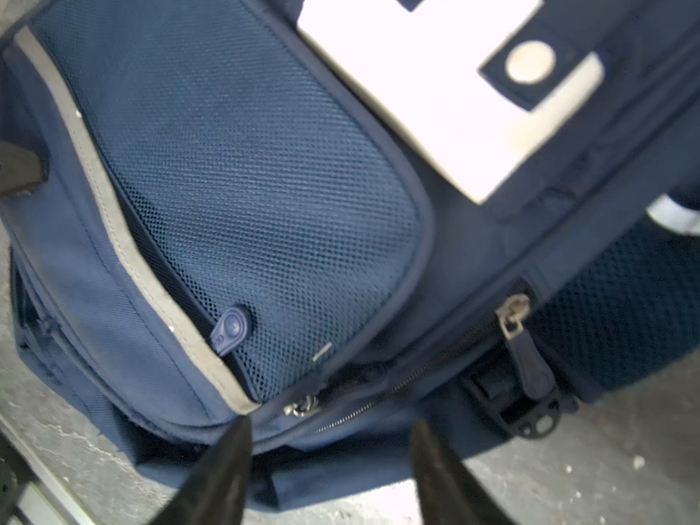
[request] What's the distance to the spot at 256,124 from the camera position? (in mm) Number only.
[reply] 118
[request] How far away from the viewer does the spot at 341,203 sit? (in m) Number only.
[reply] 0.105
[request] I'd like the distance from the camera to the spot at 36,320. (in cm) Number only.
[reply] 17.2
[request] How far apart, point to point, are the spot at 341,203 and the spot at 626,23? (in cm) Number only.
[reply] 9.9
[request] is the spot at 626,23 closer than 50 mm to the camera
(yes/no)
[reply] no
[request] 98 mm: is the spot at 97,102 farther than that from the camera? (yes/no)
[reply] yes
